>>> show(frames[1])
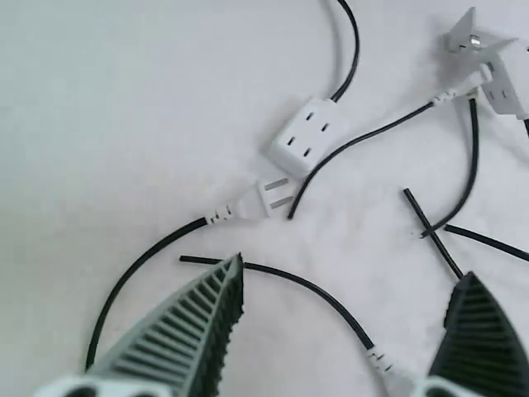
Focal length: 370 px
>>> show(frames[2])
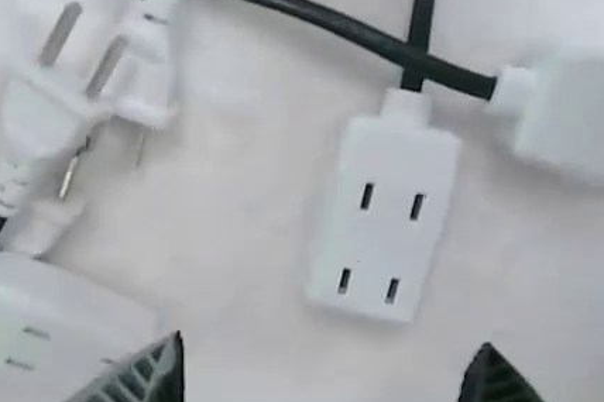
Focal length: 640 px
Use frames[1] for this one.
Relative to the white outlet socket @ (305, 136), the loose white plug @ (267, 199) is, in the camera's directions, 0.025 meters left, 0.041 meters down and 0.009 meters back.
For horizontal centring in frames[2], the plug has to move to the left.
